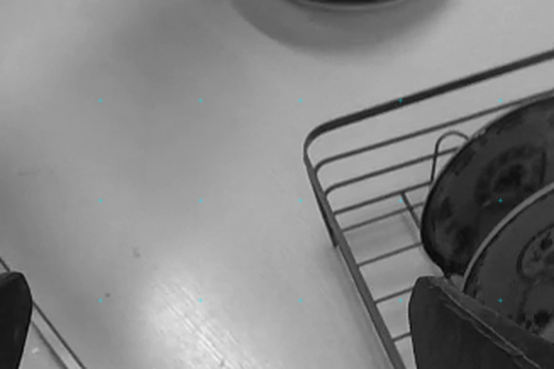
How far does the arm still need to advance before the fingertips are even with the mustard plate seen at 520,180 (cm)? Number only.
21.7
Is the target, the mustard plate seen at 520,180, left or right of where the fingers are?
right
